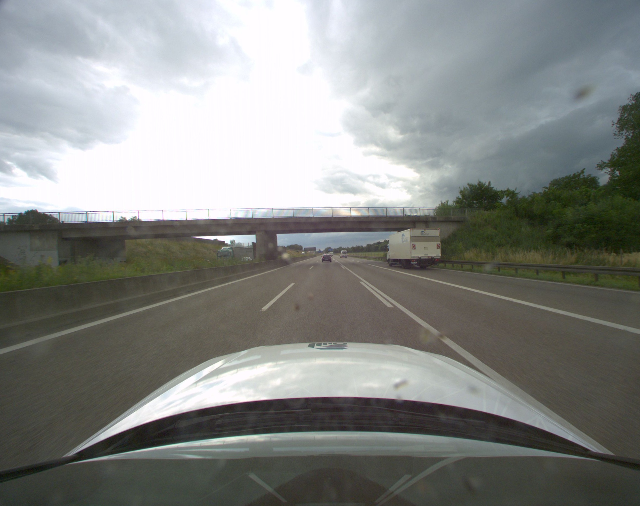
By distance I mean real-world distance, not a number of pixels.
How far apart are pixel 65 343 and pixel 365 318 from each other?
576cm

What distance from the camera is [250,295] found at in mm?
9088

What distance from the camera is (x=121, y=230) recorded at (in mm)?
27638

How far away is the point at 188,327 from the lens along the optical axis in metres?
5.10

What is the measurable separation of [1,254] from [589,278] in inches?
1891

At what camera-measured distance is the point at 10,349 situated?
4100mm

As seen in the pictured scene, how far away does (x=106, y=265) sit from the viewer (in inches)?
1257

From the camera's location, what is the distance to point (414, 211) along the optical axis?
32981 millimetres

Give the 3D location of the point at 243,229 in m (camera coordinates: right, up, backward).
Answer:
(-10.11, 2.73, -30.00)

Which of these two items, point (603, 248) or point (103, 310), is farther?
point (603, 248)

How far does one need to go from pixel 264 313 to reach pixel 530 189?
132 ft

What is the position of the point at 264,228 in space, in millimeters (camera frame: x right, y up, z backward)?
(-7607, 2865, -30432)

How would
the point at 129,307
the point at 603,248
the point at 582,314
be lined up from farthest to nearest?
the point at 603,248 > the point at 129,307 > the point at 582,314

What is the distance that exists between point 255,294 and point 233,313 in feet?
9.43

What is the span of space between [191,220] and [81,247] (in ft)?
46.0

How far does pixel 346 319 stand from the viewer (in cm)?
544

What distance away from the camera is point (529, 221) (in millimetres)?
30718

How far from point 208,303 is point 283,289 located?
332cm

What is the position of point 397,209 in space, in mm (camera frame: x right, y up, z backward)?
(9914, 5673, -32580)

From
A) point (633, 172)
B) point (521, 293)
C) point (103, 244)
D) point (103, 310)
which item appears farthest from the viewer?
point (633, 172)

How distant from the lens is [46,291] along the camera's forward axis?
527 cm

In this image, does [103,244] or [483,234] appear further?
[103,244]

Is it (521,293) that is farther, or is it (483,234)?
(483,234)
